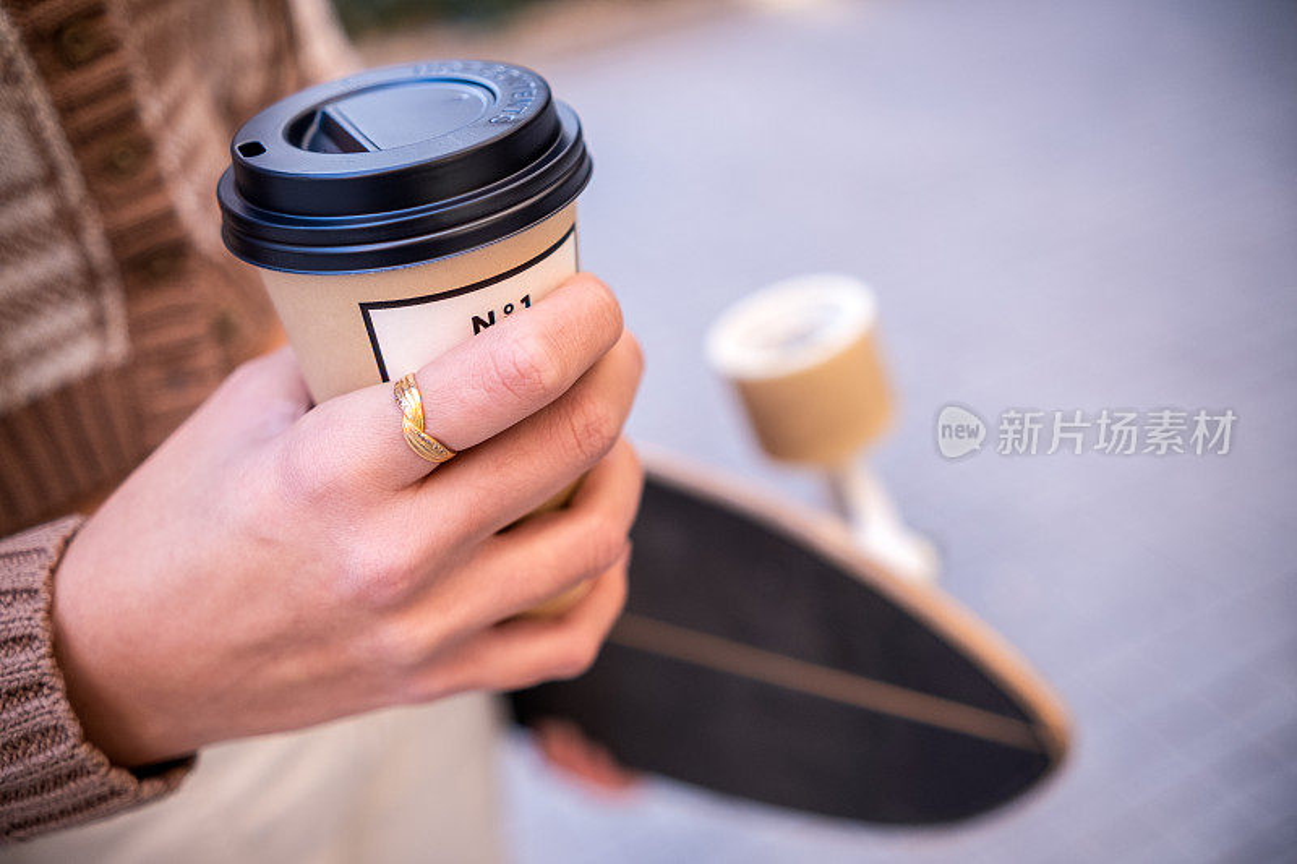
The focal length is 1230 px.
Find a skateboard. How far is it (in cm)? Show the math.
Location: (803, 670)
Edge pixels: (628, 607), (1061, 762)
Size in pixels = √((1061 - 628)² + (762 - 607)²) = 460 px
True size ≈ 19.5 cm
Depth = focal length × true size / size in pixels = 1230 × 19.5 / 460 = 52.1 cm
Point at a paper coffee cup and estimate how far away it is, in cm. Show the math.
Location: (406, 213)
Edge pixels: (263, 274), (581, 135)
Size in pixels = √((581 - 263)² + (274 - 135)²) = 347 px
True size ≈ 7.1 cm
Depth = focal length × true size / size in pixels = 1230 × 7.1 / 347 = 25.2 cm
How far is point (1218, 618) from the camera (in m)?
0.723
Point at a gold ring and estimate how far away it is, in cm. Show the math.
Location: (415, 423)
Edge pixels: (399, 381), (436, 464)
Size in pixels = √((436 - 399)² + (464 - 381)²) = 91 px
True size ≈ 1.8 cm
Depth = focal length × true size / size in pixels = 1230 × 1.8 / 91 = 24.3 cm
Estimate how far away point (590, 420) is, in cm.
26.2
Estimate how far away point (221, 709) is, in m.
0.287
